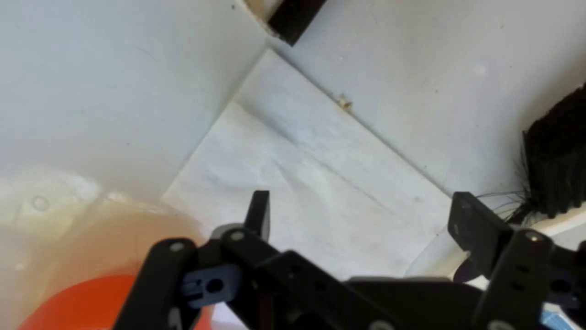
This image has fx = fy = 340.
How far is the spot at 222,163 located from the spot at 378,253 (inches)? Roughly 4.9in.
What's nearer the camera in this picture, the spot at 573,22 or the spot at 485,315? The spot at 485,315.
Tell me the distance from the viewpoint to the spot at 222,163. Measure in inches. Roughly 7.0in.
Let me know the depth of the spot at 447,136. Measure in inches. Roughly 8.3in.
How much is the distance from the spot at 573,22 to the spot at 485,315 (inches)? Roughly 8.6in.
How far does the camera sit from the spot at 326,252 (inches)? Roughly 8.6in.
